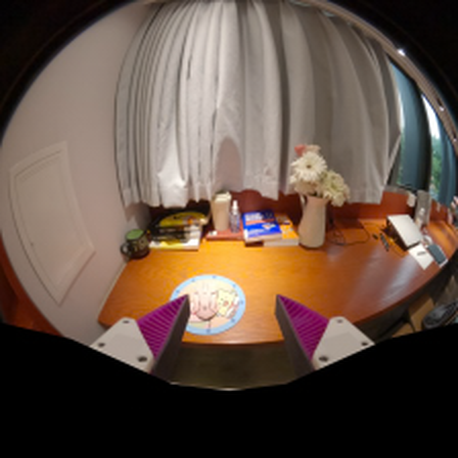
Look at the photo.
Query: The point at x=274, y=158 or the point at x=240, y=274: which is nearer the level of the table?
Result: the point at x=240, y=274
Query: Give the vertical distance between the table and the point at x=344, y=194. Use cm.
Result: 24.8 cm
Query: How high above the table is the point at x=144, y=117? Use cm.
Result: 52.5 cm
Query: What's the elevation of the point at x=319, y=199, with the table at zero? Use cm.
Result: 20.7 cm
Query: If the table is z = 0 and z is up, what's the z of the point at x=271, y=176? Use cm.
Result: 26.7 cm
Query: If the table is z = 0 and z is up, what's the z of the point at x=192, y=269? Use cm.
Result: 0.0 cm
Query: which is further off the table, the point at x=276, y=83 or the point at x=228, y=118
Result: the point at x=276, y=83
